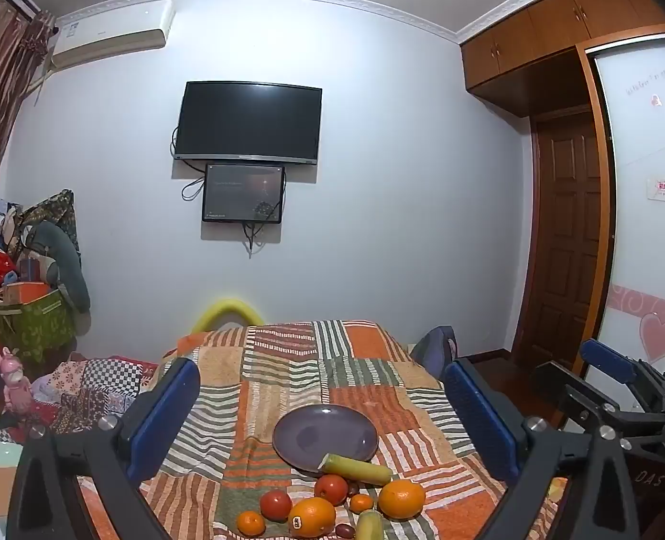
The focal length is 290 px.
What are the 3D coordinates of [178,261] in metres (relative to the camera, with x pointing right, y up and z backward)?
(-0.788, 0.049, -1.363)

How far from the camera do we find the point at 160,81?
45.57 inches

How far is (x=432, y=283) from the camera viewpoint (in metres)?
1.794

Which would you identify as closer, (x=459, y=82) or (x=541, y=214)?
(x=459, y=82)

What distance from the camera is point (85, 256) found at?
3.910 feet

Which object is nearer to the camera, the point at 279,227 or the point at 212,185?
the point at 212,185

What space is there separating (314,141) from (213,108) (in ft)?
1.800

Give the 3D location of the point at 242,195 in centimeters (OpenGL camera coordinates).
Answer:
(-43.0, 35.7, -133.1)

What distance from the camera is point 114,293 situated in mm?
1274

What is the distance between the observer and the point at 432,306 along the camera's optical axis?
5.989 ft

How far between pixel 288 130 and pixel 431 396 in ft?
4.291

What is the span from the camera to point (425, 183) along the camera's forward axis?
1668 mm

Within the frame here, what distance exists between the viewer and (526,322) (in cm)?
193.8

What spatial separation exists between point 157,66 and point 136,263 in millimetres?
1125

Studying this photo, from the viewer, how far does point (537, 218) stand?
183.6 centimetres

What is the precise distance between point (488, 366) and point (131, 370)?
2314 mm

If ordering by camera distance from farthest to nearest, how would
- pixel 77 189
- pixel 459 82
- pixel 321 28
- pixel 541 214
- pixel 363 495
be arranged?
1. pixel 541 214
2. pixel 459 82
3. pixel 321 28
4. pixel 77 189
5. pixel 363 495

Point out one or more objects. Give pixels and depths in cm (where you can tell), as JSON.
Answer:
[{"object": "green box", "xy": [29, 321]}, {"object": "empty purple plate", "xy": [325, 434], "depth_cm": 49.3}, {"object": "small dark fruit", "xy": [345, 529]}, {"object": "TV", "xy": [248, 122], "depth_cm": 128.1}, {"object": "wooden door", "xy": [566, 235], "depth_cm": 158.8}, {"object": "pink toy", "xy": [16, 383]}]
